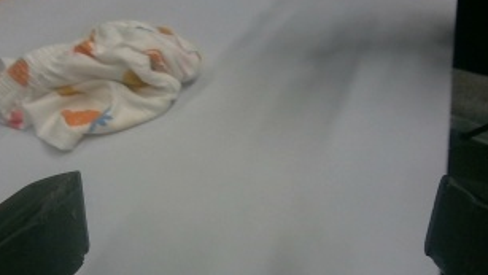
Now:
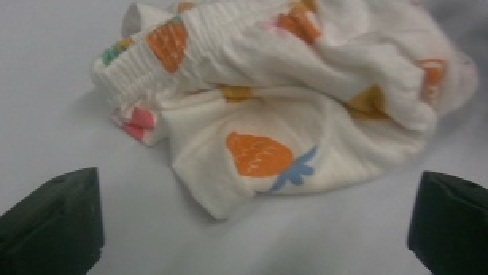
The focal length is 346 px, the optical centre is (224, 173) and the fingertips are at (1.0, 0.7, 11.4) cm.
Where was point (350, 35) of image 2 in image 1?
[109, 48]
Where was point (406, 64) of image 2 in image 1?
[136, 54]
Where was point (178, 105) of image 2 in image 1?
[33, 102]
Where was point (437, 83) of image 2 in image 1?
[162, 61]
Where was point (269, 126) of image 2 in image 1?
[89, 104]
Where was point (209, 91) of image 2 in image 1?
[49, 93]
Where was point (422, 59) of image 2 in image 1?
[143, 50]
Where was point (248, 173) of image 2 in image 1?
[74, 124]
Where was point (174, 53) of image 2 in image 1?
[23, 76]
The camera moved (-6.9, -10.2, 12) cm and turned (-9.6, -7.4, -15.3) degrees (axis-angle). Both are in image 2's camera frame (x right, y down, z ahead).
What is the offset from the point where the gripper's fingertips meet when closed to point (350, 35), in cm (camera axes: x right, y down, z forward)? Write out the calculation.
Same point in image 1: (109, 48)
Lens distortion: small
Without the rotation = (109, 48) rotated by (9.6, 7.4, 15.3) degrees = (195, -39)
Parallax in x = 195 − 350 = -155 px
Pixels from centre = 195 − 224 = -29 px
Depth = (focal length × move right − pixels from centre × move ahead) ÷ parallax = (346 × (-6.9) − (-29) × 12) ÷ (-155) = (-2387.4 − (-348)) ÷ (-155) = -2039.4 ÷ (-155) = 13.2 cm
Right of the camera = (x − centre x) × depth ÷ focal length = (350 − 224) × 13.2 ÷ 346 = 4.8 cm
Down from the camera = (y − centre y) × depth ÷ focal length = (35 − 173) × 13.2 ÷ 346 = -5.3 cm
Offset = (right, down, depth) − fingertips = (4.8, -5.3, 13.2) − (1.0, 0.7, 11.4) = (3.8, -6.0, 1.8) cm
Is that point where the fingertips would close? no
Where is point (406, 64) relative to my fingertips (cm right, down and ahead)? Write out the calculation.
Same point in image 1: (136, 54)
Lens distortion: small
Without the rotation = (136, 54) rotated by (9.6, 7.4, 15.3) degrees = (221, -27)
Parallax in x = 221 − 406 = -185 px
Pixels from centre = 221 − 224 = -3 px
Depth = (focal length × move right − pixels from centre × move ahead) ÷ parallax = (346 × (-6.9) − (-3) × 12) ÷ (-185) = (-2387.4 − (-36)) ÷ (-185) = -2351.4 ÷ (-185) = 12.7 cm
Right of the camera = (x − centre x) × depth ÷ focal length = (406 − 224) × 12.7 ÷ 346 = 6.7 cm
Down from the camera = (y − centre y) × depth ÷ focal length = (64 − 173) × 12.7 ÷ 346 = -4.0 cm
Offset = (right, down, depth) − fingertips = (6.7, -4.0, 12.7) − (1.0, 0.7, 11.4) = (5.7, -4.7, 1.3) cm
Is that point where the fingertips would close? no
